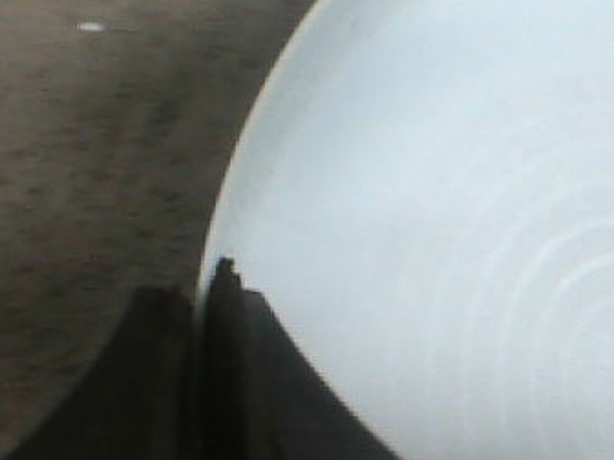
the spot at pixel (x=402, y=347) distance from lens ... 168 mm
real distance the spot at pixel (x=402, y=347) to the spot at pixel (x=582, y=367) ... 38 mm
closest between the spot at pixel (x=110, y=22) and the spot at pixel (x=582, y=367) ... The spot at pixel (x=582, y=367)
